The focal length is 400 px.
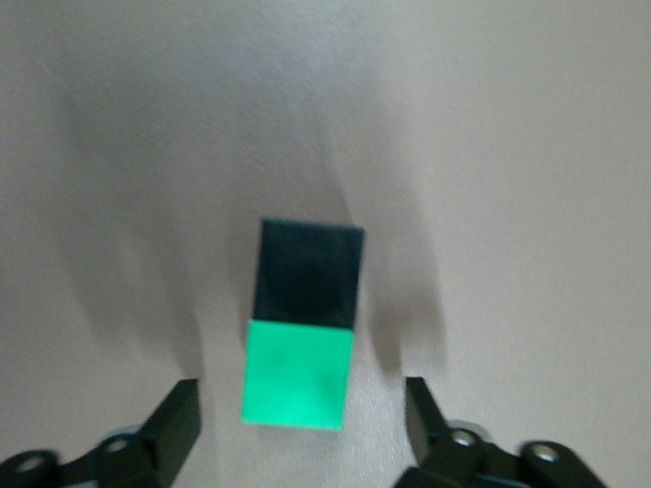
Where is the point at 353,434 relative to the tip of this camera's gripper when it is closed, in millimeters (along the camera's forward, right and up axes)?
(2, 22, -20)

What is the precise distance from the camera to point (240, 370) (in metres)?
0.163

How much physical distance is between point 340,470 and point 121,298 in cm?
11.7

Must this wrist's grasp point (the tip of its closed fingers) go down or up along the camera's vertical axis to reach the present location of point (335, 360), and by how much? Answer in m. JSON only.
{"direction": "up", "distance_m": 0.024}

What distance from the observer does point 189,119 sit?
0.518 ft

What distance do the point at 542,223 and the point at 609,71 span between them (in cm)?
6.7

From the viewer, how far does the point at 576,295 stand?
0.540 ft

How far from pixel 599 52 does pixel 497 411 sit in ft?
0.508

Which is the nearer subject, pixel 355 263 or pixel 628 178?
pixel 355 263

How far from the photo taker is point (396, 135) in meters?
0.160

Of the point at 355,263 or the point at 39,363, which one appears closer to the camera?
the point at 355,263

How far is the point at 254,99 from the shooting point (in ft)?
0.518

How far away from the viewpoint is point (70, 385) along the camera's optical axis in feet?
0.533

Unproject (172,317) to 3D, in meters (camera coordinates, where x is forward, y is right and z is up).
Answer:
(0.162, -0.064, -0.030)

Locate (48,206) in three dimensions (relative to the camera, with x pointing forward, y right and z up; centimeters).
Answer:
(15.9, -11.4, 1.6)

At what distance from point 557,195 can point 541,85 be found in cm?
4.6

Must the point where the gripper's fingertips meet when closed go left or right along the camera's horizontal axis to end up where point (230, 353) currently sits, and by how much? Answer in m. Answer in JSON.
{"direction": "left", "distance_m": 0.030}

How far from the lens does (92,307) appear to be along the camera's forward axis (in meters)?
0.161

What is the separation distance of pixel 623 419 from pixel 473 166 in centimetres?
12.6

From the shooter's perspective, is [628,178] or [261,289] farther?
[628,178]

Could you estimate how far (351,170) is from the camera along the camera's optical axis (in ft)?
0.524

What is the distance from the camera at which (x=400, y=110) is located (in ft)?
0.523

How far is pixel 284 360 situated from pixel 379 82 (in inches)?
4.46

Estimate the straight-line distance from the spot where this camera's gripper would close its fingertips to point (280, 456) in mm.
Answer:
31

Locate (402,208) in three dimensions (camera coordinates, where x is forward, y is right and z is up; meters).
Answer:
(0.161, 0.030, 0.015)
